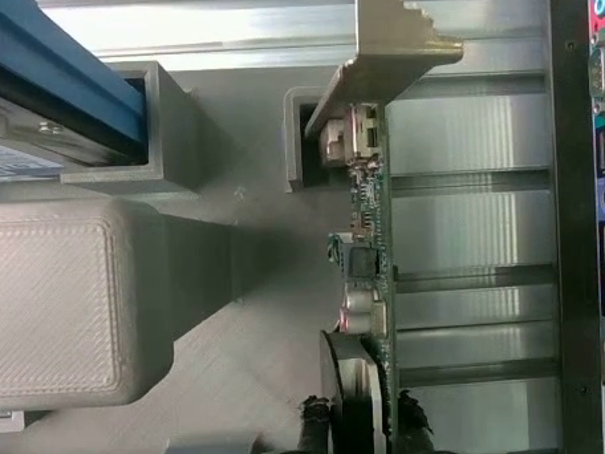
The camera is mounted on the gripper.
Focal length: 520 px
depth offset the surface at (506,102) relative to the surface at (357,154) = 7.6 centimeters
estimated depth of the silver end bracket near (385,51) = 9.0 centimeters
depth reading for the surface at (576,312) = 19.2 centimeters
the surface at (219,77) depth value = 21.3 centimeters
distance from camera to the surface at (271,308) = 21.0 centimeters
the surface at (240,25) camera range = 21.7 centimeters
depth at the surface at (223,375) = 21.0 centimeters
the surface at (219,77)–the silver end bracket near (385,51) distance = 13.4 centimeters
